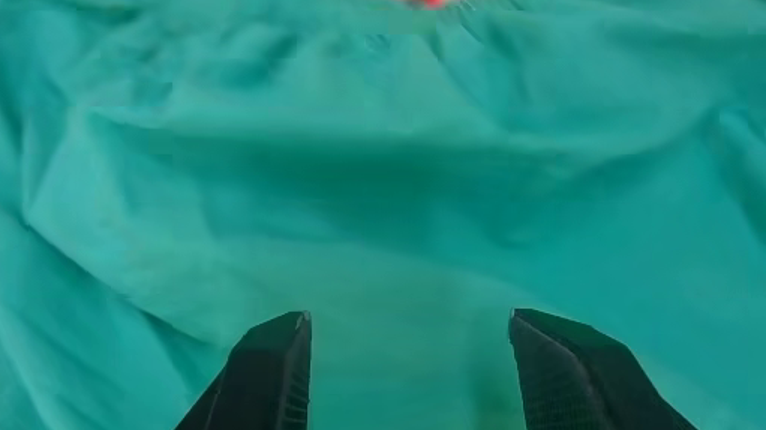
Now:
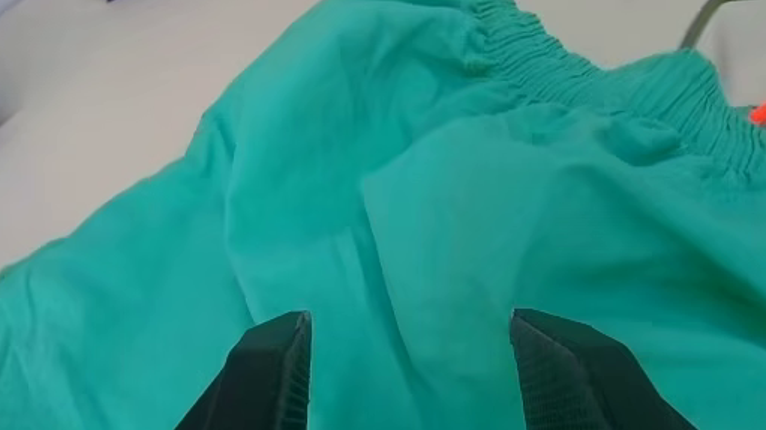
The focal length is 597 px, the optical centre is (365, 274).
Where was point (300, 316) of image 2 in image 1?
on the gripper
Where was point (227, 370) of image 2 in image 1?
on the gripper
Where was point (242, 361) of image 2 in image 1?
on the gripper
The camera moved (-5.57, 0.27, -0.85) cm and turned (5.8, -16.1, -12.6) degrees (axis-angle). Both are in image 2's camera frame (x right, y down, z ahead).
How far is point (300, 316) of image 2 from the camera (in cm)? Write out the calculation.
Match in image 1: it moves with the camera, so can't triangulate
Depth by eye ≈ 10.1 cm
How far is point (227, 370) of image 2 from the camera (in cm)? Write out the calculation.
Match in image 1: it moves with the camera, so can't triangulate
Depth by eye ≈ 7.8 cm
